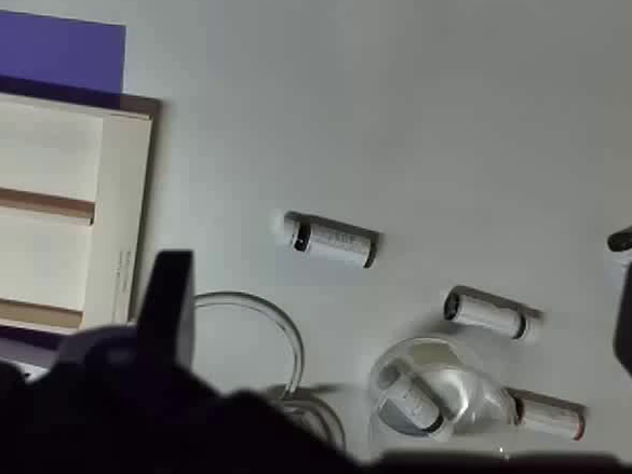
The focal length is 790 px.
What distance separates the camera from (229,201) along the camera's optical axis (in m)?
0.634

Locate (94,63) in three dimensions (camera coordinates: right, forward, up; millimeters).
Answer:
(-168, 586, 132)

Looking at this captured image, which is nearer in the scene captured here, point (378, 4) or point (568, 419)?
point (378, 4)

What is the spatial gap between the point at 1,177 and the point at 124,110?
111 mm

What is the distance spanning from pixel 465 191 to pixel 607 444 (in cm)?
27.6

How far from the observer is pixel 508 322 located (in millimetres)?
673

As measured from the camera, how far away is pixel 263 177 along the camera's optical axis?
63.0 centimetres

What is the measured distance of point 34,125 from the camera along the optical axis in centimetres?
59.5

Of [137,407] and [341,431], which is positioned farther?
[341,431]

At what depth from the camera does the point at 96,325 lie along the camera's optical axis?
2.088 ft

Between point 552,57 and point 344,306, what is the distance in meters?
0.260

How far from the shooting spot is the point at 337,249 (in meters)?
0.639

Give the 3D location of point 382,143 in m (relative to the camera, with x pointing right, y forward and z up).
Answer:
(0.053, 0.632, 0.075)

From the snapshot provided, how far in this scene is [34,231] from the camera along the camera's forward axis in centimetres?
61.9

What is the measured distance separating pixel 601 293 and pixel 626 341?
560mm

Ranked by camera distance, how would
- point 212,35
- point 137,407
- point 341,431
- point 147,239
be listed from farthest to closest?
point 341,431, point 147,239, point 212,35, point 137,407

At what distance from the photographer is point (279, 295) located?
0.665 meters

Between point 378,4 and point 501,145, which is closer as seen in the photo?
point 378,4

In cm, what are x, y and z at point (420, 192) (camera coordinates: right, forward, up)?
(8.4, 64.9, 3.7)

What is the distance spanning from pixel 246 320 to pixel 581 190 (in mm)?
296

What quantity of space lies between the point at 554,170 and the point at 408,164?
0.392 ft

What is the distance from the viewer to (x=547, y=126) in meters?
0.643

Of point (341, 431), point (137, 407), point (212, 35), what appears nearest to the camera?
point (137, 407)
